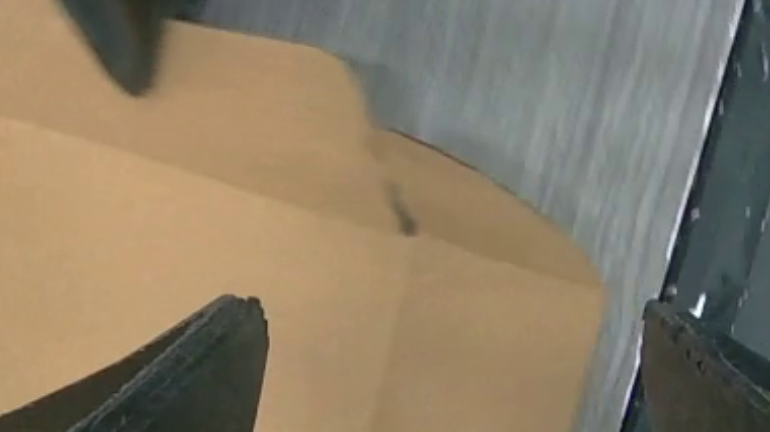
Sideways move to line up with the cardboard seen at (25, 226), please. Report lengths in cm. left by 14.8 cm
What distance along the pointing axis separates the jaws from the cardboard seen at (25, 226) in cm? 9.1 cm
